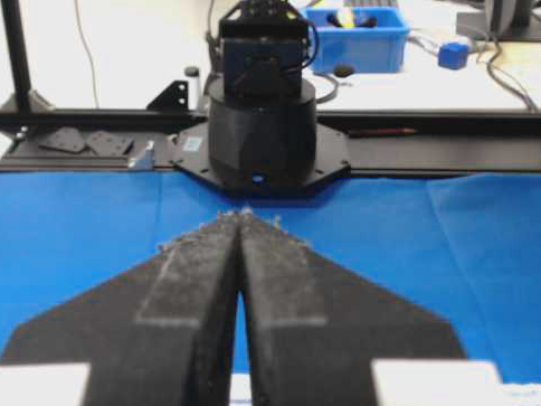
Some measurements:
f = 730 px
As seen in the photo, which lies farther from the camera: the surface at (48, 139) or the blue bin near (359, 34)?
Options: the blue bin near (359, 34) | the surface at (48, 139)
the blue bin near (359, 34)

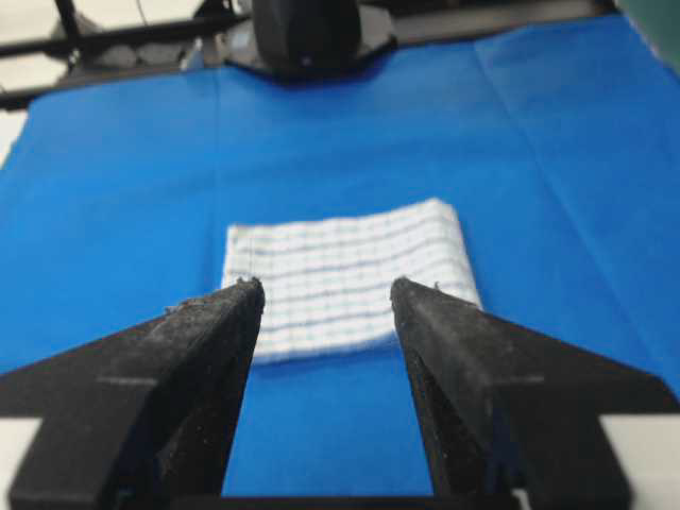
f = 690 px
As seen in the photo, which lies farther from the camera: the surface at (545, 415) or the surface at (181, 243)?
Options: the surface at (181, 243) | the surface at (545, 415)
the surface at (181, 243)

